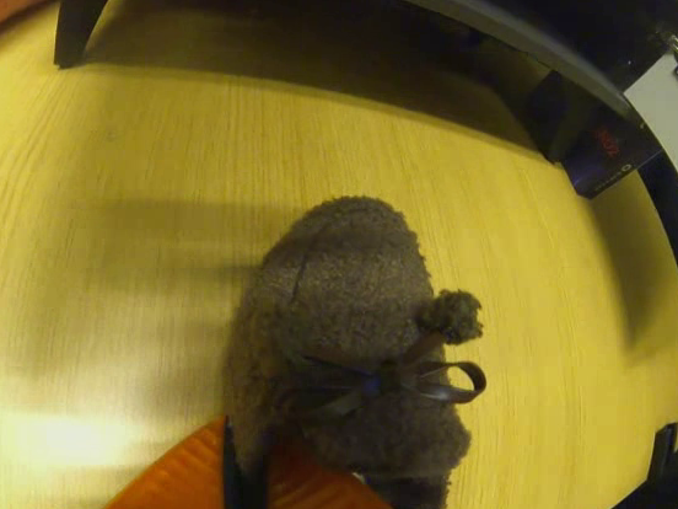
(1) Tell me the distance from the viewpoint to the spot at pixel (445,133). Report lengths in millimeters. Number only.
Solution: 285
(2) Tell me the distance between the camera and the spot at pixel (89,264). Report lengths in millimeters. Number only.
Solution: 149
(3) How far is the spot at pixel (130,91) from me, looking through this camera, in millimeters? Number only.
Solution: 197
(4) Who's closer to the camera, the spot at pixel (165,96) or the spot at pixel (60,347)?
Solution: spot at pixel (60,347)
